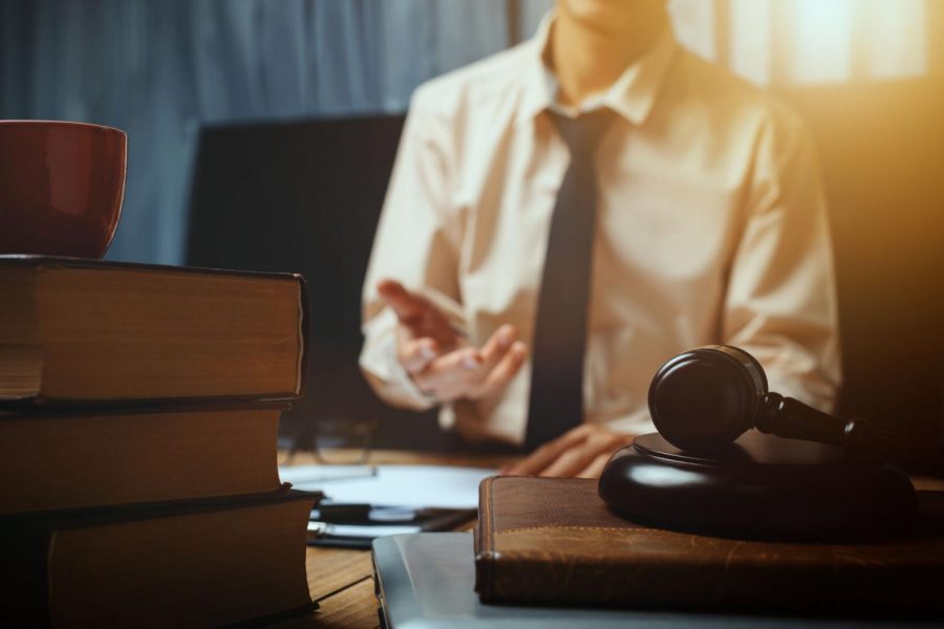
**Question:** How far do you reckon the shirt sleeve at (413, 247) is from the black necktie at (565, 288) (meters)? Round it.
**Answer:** 0.2

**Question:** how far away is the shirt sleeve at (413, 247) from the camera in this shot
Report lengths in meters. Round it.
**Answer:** 1.3

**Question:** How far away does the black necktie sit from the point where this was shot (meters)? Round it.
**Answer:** 1.2

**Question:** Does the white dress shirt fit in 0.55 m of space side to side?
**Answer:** yes

